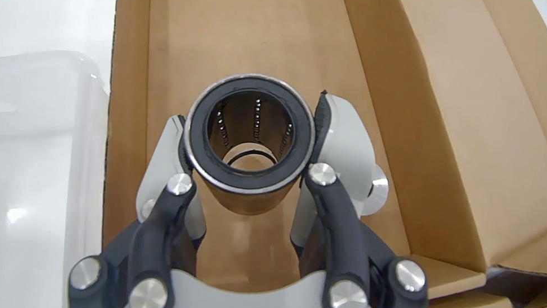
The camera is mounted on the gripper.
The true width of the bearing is 0.051 metres.
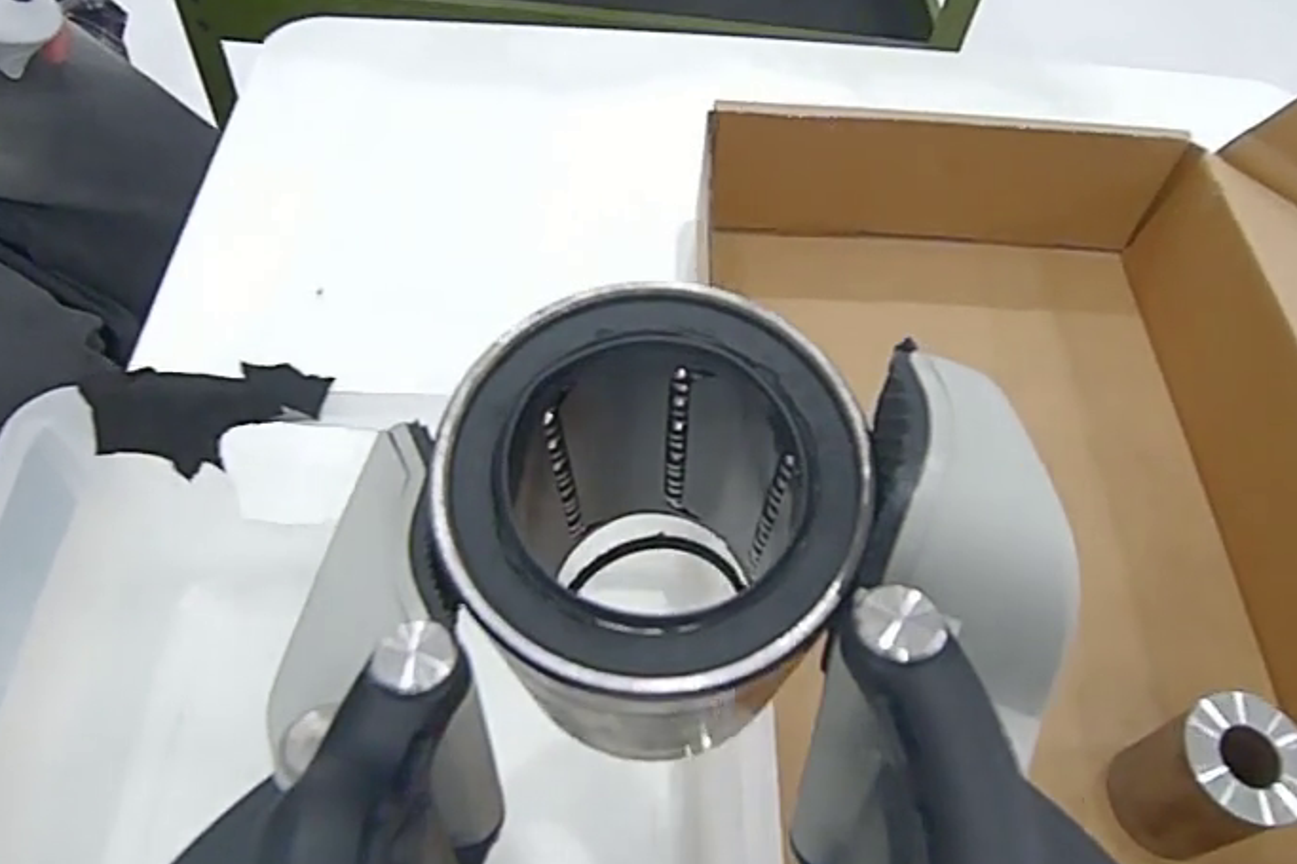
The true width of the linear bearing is 0.051 metres.
